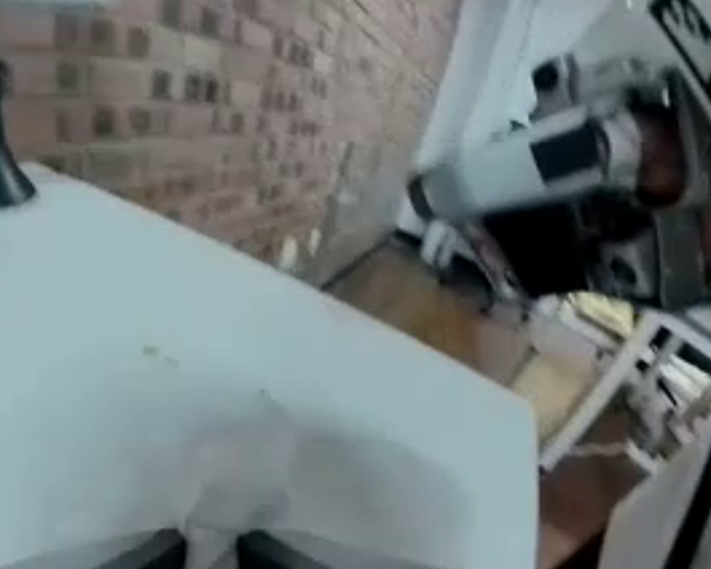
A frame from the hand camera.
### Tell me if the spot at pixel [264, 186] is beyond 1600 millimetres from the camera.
no

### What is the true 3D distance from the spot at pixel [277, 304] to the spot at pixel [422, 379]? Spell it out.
one hundred fourteen millimetres

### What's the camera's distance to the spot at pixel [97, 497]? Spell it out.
one hundred sixteen millimetres

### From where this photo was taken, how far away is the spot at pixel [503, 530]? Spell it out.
one hundred ninety-one millimetres

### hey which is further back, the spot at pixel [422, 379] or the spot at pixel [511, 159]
the spot at pixel [422, 379]

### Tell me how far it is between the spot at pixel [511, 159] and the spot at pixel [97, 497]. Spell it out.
two hundred seven millimetres

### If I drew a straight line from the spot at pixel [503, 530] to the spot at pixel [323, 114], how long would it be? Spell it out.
one thousand two hundred fifty-three millimetres

